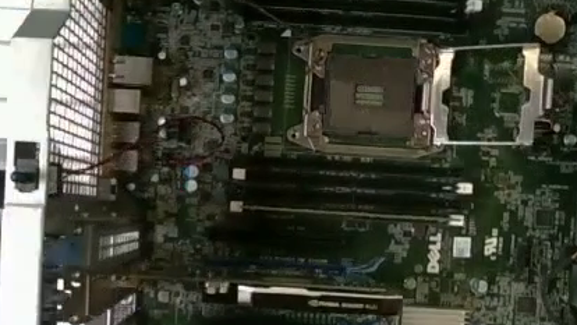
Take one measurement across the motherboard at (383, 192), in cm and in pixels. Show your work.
True span ≈ 29.5 cm
Opposite edges: (123, 186), (575, 198)
Apparent span = √((575 - 123)² + (198 - 186)²) = 452 px
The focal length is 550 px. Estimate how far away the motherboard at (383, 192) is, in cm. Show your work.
Distance from the camera = focal length · true span / apparent span = 550 · 29.5 / 452 = 35.9 cm
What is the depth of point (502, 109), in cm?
35.9
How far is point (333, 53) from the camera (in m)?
0.36
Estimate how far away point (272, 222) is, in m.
0.36
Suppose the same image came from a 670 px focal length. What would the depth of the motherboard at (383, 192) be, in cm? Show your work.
Distance from the camera = focal length · true span / apparent span = 670 · 29.5 / 452 = 43.7 cm
